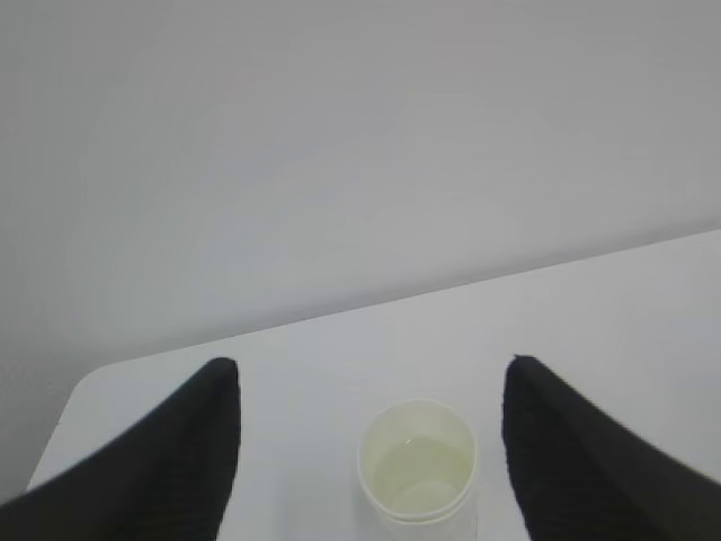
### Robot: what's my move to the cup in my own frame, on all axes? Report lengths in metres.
Right: 0.032 m, then down: 0.160 m, then forward: 0.176 m

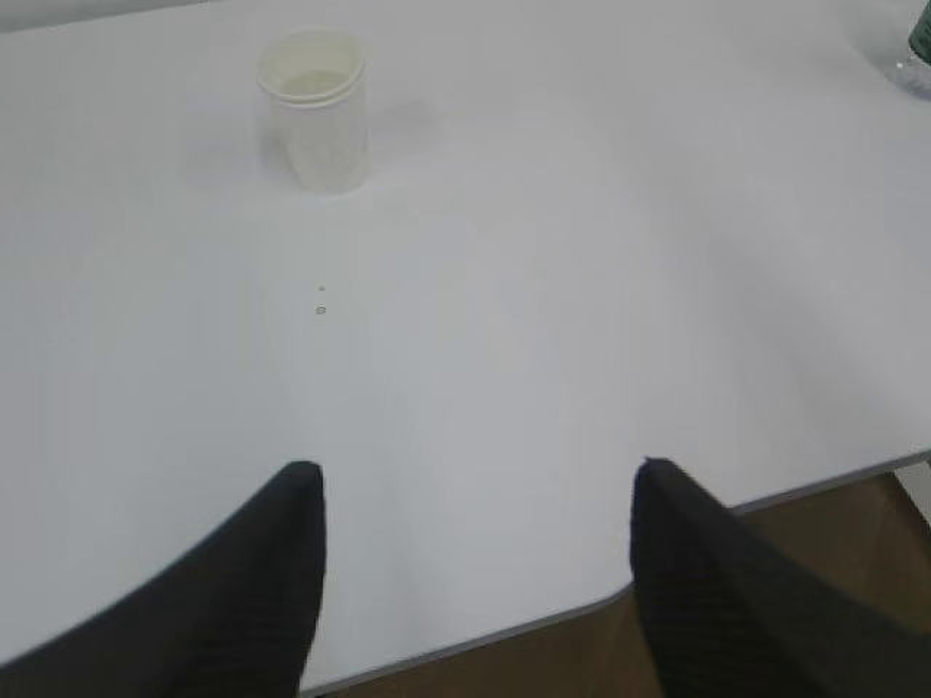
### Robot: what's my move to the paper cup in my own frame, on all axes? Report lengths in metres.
Left: 0.110 m, then up: 0.061 m, then forward: 0.421 m

